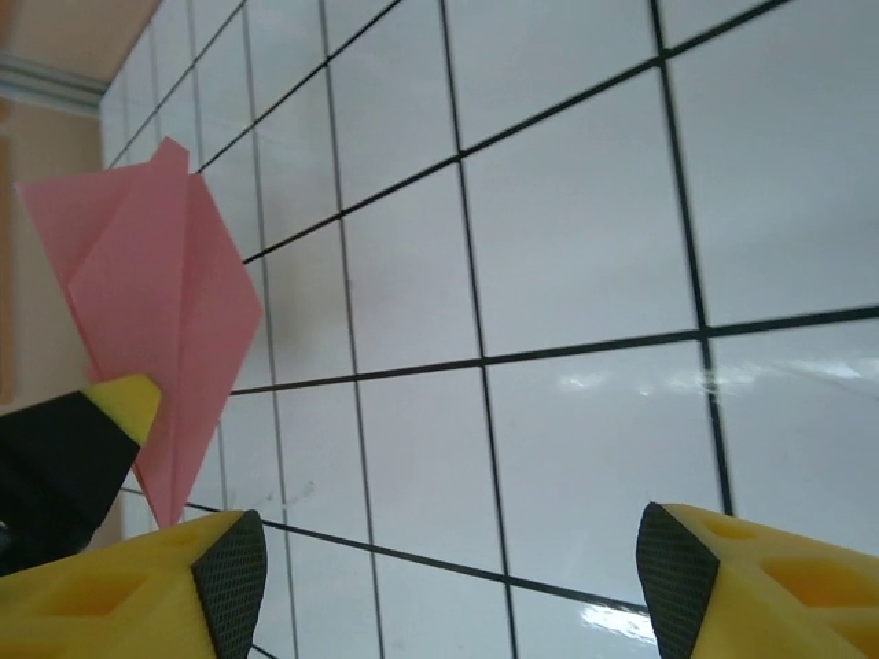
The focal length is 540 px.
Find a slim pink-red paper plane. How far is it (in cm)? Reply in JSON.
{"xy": [160, 294], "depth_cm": 27.7}
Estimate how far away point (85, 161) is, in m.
0.72
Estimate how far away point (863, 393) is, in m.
0.15
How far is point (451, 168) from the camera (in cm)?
26.7
